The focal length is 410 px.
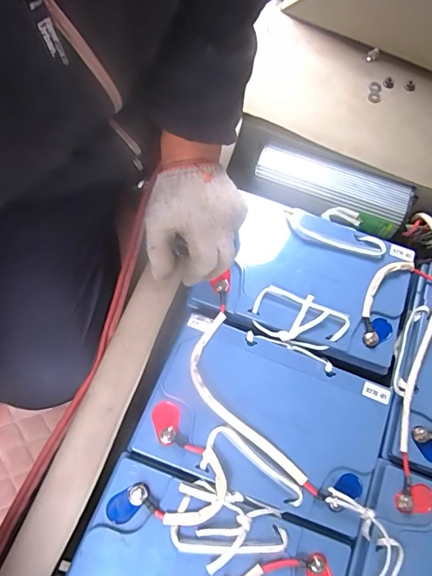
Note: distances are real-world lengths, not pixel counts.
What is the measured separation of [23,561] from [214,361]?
24.2cm

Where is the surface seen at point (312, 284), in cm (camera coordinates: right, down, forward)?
(11.7, -0.3, 48.1)

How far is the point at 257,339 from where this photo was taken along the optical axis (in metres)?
0.459

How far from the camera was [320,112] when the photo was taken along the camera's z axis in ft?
1.803

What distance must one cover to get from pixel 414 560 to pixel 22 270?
483 mm

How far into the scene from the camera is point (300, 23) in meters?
0.601

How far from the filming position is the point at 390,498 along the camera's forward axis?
405mm

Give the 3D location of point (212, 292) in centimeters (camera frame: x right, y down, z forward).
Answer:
(-0.3, 0.6, 48.2)

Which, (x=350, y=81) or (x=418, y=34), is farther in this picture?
(x=418, y=34)

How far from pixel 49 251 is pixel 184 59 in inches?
8.49

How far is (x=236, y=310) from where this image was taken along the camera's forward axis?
47.5 cm

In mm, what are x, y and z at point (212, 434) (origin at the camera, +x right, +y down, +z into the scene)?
(-2, 152, 415)

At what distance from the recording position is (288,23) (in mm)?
597

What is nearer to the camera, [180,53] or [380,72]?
[180,53]

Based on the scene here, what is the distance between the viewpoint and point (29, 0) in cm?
19.1

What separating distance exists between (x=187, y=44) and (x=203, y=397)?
324 millimetres

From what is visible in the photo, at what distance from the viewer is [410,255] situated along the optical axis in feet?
1.643

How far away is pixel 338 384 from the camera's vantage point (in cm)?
44.5

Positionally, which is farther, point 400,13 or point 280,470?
point 400,13

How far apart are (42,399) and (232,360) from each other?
19.2 cm

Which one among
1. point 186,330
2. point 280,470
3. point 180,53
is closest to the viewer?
point 180,53

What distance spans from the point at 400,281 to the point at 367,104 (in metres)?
0.254

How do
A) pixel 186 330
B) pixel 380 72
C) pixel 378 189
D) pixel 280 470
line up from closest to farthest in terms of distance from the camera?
pixel 280 470 < pixel 186 330 < pixel 378 189 < pixel 380 72
